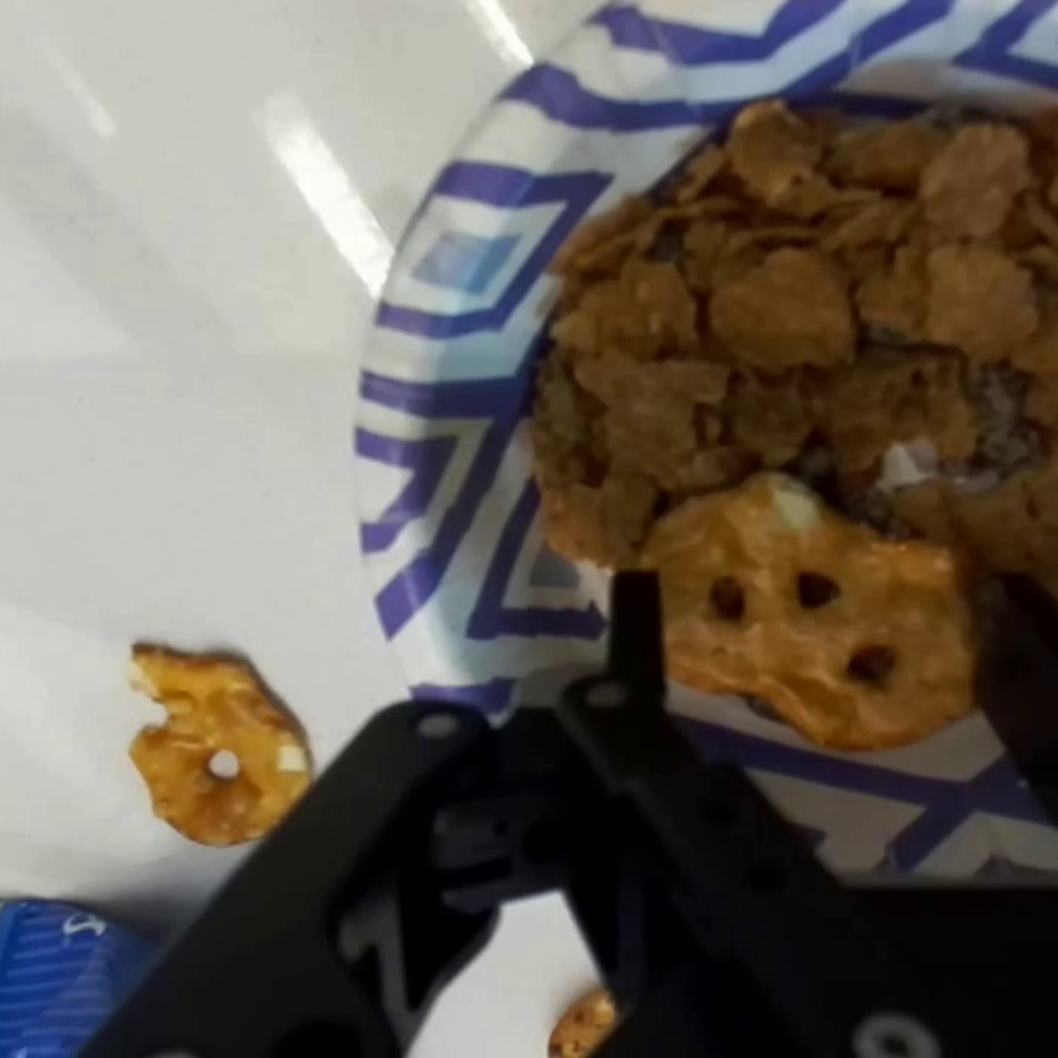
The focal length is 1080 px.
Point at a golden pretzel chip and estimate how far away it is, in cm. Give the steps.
Position in the image: (782, 669)
Opposite edges: (646, 546), (970, 683)
Span in the image = sqrt((970 - 646)**2 + (683 - 546)**2) = 352 px
Actual span ~ 5.4 cm
Depth = focal length * actual span / span in the image = 1080 * 5.4 / 352 = 16.6 cm
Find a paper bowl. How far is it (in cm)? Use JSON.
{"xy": [466, 265], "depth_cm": 14.5}
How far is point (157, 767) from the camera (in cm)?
20.2
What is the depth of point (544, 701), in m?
0.168
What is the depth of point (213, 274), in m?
0.178
